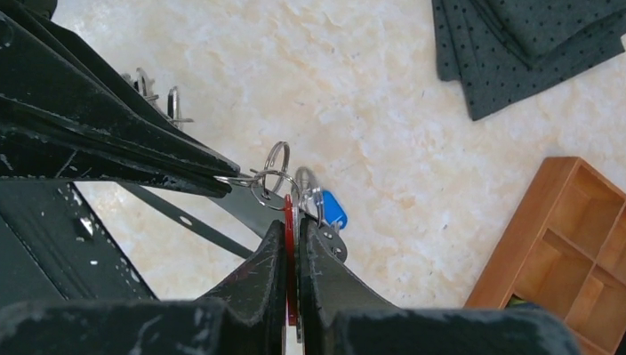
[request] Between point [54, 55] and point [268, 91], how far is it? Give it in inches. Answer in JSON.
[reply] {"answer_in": 12.6}
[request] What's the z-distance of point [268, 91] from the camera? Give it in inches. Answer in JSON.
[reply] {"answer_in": 15.7}
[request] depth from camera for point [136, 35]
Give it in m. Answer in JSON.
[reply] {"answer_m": 0.366}
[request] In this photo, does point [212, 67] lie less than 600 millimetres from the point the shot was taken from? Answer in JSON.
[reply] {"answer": true}
